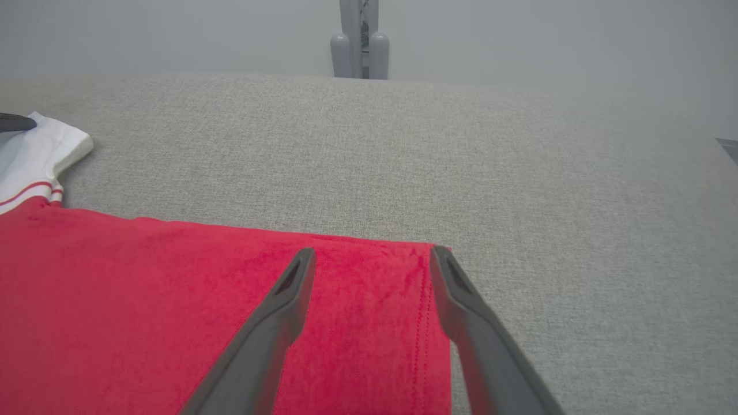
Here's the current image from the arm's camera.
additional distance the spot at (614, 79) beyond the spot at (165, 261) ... 0.42 meters
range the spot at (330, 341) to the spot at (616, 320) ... 0.17 meters
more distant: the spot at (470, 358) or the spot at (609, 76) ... the spot at (609, 76)
